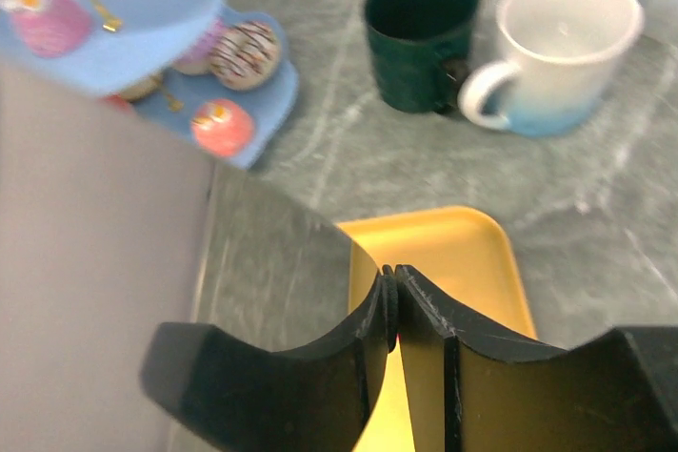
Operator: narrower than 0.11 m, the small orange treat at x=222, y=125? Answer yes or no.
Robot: yes
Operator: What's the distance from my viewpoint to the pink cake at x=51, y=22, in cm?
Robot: 31.4 cm
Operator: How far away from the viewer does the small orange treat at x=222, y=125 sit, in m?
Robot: 0.359 m
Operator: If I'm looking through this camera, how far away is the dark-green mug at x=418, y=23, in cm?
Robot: 35.9 cm
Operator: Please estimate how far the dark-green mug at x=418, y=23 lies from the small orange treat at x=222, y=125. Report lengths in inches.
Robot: 7.6 in
